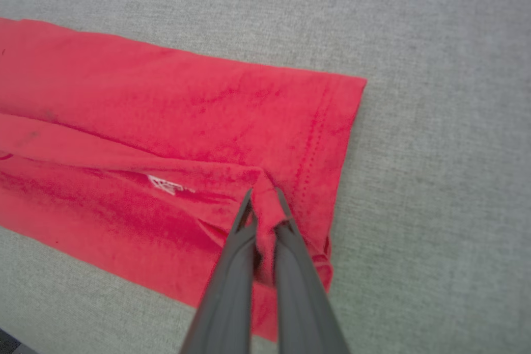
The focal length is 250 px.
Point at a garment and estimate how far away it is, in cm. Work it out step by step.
Location: (112, 135)
Edges: (111, 272), (151, 45)
Apparent span = sqrt((151 - 111)^2 + (272 - 45)^2) = 230 px
Real span ≈ 13.7 cm
Distance from the camera = focal length * real span / apparent span = 250 * 13.7 / 230 = 14.9 cm
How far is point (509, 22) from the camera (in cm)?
12.4
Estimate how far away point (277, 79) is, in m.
0.130
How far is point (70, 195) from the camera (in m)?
0.149
